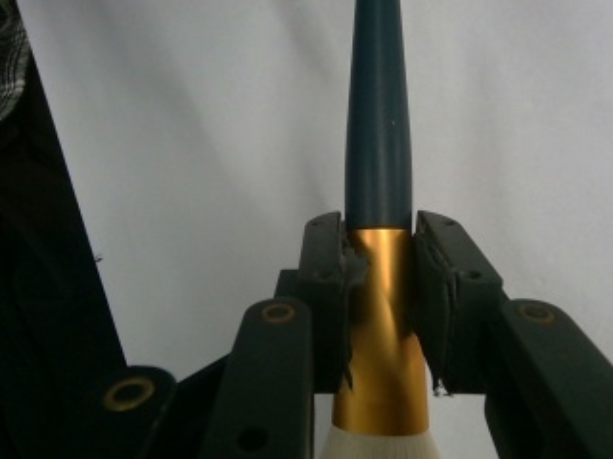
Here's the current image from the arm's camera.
Say whether the spot at pixel 192,324 is located less than 80 mm from the camera that shot this. Yes or no?
no
Estimate the distance between the camera and the spot at pixel 309,171.
181 mm
distance from camera to the spot at pixel 500,153?
171 mm
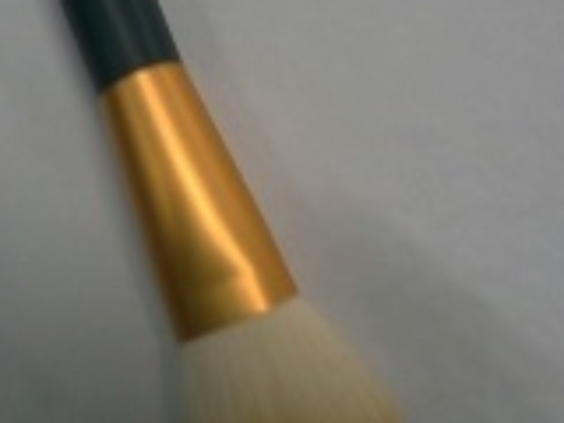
Say whether the spot at pixel 555,29 is located less than 300 mm from the camera that shot this. Yes or no?
yes
Estimate the distance between the camera and the brush near 163,111.
131 mm
distance from camera to the spot at pixel 163,29?
139 mm
